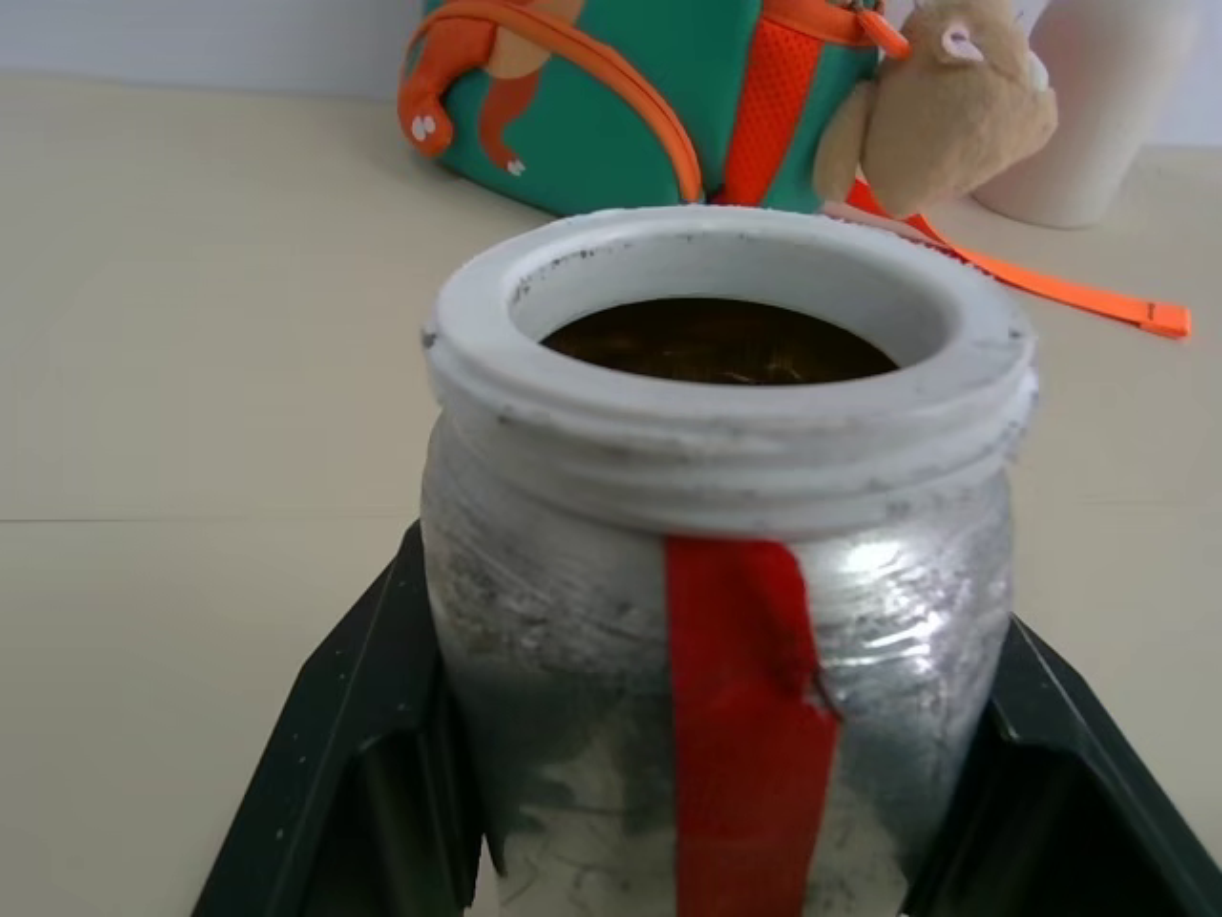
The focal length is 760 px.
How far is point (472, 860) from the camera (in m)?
0.067
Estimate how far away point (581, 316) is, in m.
0.071
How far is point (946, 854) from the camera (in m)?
0.063
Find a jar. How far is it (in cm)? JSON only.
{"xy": [575, 472], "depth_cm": 5.2}
